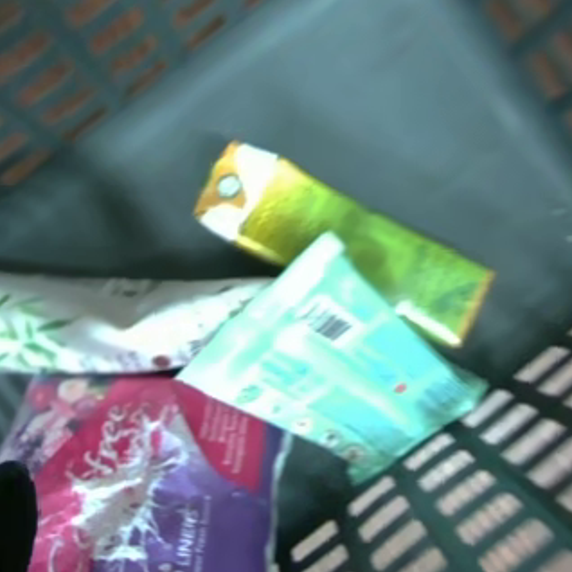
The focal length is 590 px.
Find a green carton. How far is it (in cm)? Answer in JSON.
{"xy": [416, 268], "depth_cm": 27.7}
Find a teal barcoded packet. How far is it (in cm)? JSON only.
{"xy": [335, 369], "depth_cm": 27.0}
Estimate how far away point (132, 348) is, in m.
0.264
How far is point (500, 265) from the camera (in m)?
0.322
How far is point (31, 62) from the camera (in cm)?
22.7
